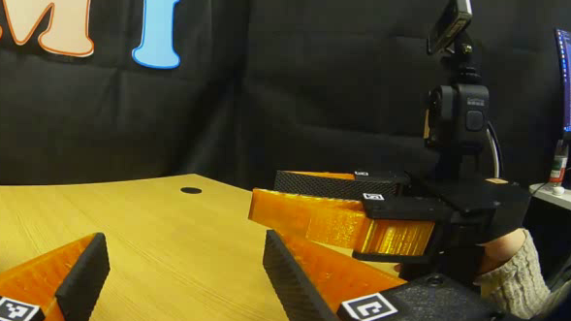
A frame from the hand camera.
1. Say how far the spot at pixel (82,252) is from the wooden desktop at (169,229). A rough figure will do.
41 cm
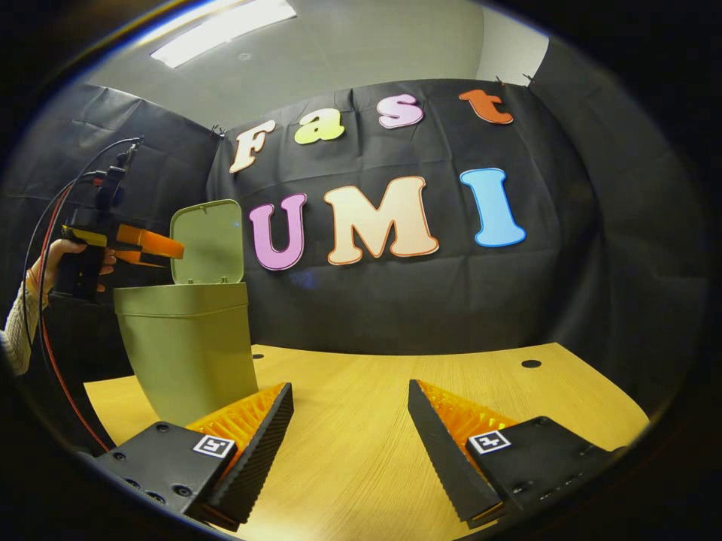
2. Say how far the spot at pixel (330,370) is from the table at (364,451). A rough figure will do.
38 cm
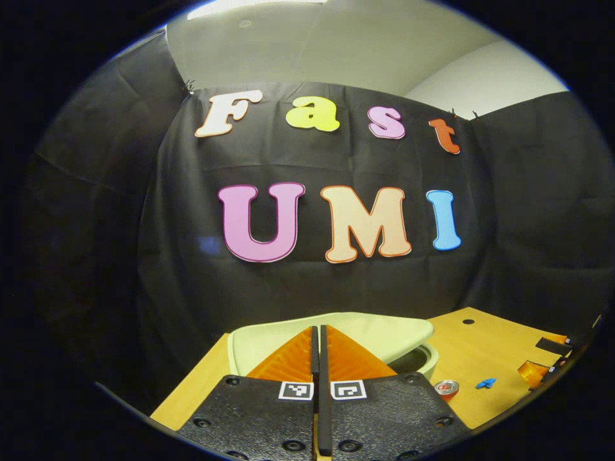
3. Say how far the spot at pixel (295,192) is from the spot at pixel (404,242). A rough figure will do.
44 cm
